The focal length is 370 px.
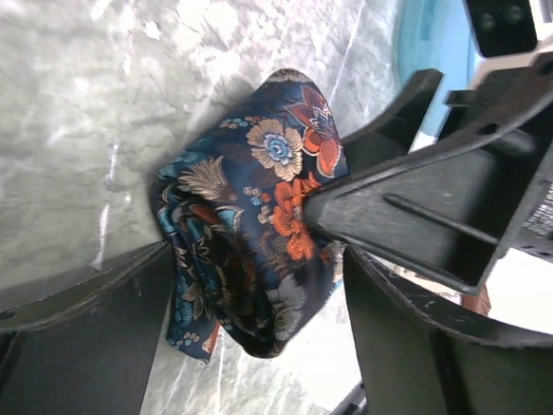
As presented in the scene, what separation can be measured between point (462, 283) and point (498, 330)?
9.0cm

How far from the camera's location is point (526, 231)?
0.19 m

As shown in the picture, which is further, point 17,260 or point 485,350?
point 17,260

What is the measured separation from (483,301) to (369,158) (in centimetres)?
36.8

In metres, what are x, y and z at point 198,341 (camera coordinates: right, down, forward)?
(-0.034, 0.058, 0.160)

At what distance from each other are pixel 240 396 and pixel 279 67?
190mm

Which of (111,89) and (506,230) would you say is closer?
(111,89)

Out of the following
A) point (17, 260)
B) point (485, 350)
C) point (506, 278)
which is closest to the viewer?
point (485, 350)

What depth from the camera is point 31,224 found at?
0.346ft

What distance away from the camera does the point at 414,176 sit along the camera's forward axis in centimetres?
14.8

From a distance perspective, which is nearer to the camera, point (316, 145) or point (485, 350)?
point (485, 350)

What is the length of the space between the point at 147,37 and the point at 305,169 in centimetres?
7.5

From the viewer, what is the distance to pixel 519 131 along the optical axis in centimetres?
14.3

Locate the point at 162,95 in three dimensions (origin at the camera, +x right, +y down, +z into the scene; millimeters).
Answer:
(-43, -43, 140)

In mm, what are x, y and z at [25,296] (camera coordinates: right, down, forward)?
(-74, 26, 106)

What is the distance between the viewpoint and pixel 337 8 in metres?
0.26

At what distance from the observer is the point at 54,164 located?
0.357 ft

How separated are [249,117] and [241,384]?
0.510 feet

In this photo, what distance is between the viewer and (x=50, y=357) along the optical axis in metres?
0.07

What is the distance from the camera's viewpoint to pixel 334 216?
0.478 ft

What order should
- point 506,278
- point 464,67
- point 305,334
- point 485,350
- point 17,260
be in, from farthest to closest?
point 506,278 → point 464,67 → point 305,334 → point 17,260 → point 485,350

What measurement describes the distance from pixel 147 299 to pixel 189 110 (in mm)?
77

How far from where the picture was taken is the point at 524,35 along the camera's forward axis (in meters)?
0.20
